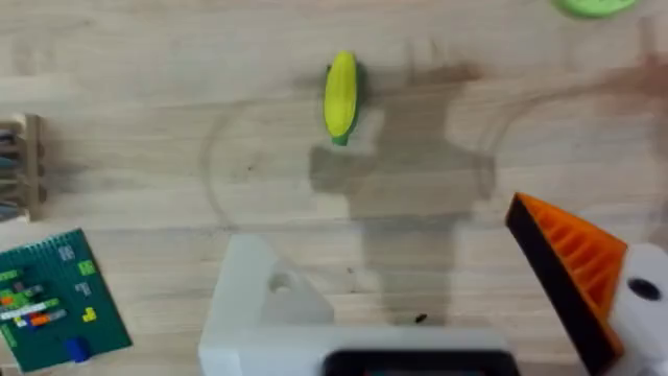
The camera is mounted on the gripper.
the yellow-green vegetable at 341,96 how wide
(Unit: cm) 3.5 cm.
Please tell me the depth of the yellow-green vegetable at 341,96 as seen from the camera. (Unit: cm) 36.4 cm.
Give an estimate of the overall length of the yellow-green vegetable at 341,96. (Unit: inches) 3.5 in.
